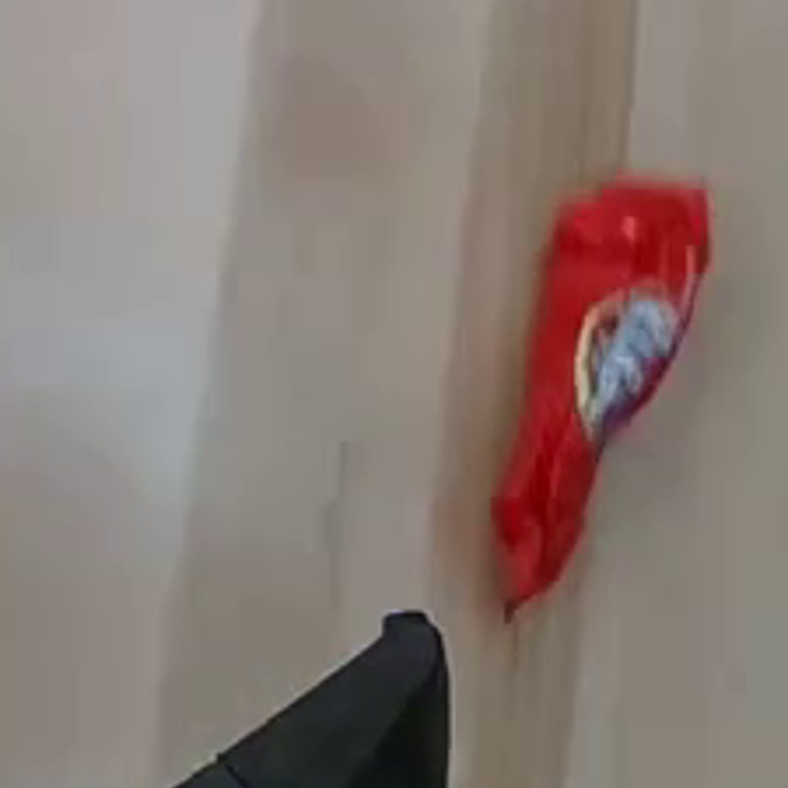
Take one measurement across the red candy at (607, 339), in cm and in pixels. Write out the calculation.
Physical size ≈ 8.1 cm
Edge pixels: (546, 587), (647, 183)
Size in pixels = sqrt((647 - 546)^2 + (587 - 183)^2) = 416 px
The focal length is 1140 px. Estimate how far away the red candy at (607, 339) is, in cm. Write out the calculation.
Distance = focal length * physical size / size in pixels = 1140 * 8.1 / 416 = 22.2 cm
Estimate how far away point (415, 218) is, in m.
0.214
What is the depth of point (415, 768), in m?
0.087
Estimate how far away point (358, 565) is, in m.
0.208
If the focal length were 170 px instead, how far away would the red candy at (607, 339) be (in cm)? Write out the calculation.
Distance = focal length * physical size / size in pixels = 170 * 8.1 / 416 = 3.3 cm
